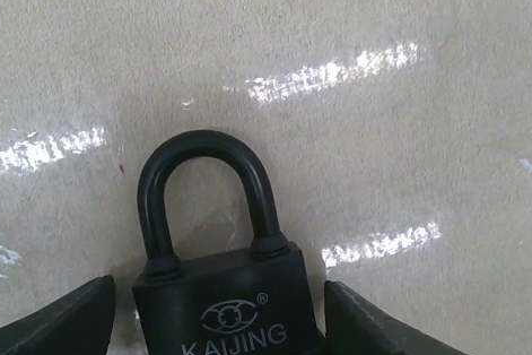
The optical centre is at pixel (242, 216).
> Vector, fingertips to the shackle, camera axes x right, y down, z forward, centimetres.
[-0.5, -4.6, -1.5]
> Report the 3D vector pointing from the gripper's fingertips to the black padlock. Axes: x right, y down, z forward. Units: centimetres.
[0.7, 1.3, -1.9]
